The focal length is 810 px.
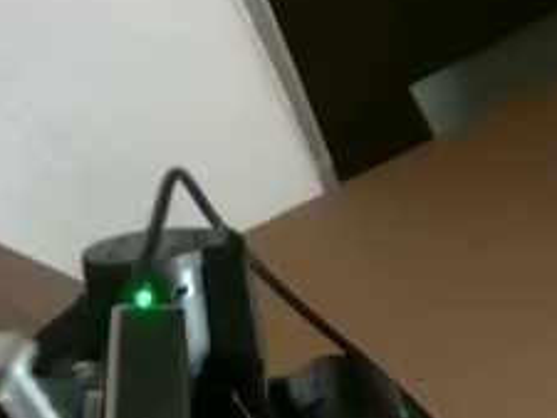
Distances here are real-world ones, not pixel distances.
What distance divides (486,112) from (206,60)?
1.664 feet

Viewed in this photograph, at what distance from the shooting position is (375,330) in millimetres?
1088

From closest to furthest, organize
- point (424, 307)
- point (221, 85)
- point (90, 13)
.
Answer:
point (90, 13) < point (221, 85) < point (424, 307)

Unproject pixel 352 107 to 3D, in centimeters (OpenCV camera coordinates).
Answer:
(9.0, -12.9, 106.2)

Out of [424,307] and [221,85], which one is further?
[424,307]

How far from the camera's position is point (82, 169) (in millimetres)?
823

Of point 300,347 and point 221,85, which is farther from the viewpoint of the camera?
point 300,347

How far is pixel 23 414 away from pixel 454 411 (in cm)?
88.1

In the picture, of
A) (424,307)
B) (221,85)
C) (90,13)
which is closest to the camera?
(90,13)

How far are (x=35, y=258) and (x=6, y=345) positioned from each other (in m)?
0.77

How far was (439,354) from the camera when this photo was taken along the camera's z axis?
1061mm

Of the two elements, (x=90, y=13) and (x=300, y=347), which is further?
(x=300, y=347)

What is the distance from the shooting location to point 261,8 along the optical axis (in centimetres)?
71.7

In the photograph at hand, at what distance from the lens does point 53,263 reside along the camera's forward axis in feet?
3.32

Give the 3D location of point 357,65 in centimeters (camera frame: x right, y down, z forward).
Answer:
(9.1, -17.3, 100.5)

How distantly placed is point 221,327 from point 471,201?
2.688 feet

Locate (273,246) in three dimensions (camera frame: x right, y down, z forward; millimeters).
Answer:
(-12, 53, 1153)

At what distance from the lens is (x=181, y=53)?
0.72 m

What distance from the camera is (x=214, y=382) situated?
1.065 ft

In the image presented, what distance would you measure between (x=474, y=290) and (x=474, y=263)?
0.04 m

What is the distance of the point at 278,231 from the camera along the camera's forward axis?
1.16 meters

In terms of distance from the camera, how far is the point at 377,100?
108.9 centimetres

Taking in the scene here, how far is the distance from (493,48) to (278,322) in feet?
1.55
